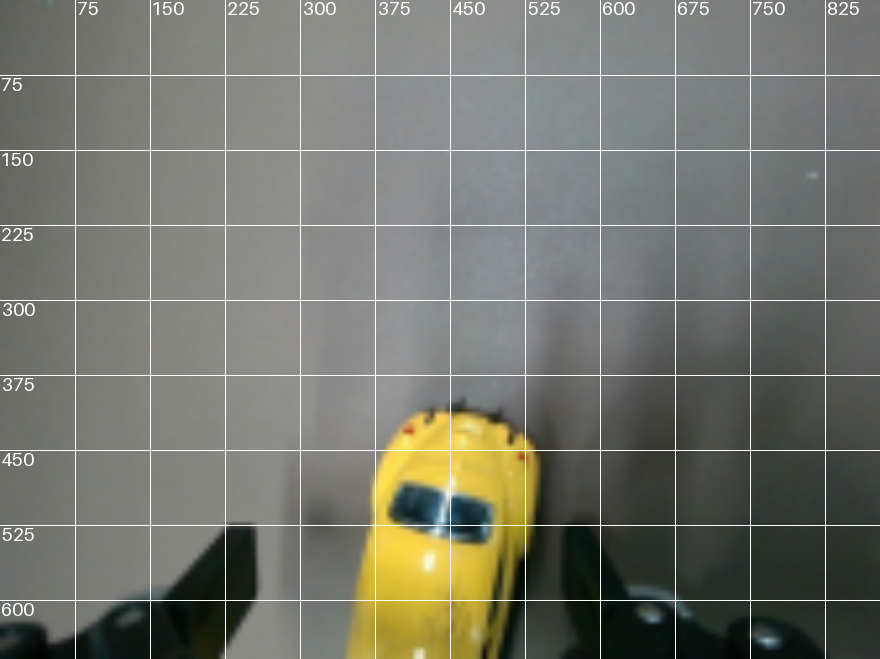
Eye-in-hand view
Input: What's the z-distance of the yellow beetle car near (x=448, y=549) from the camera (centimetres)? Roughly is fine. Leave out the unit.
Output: 13
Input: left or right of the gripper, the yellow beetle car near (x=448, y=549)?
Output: right
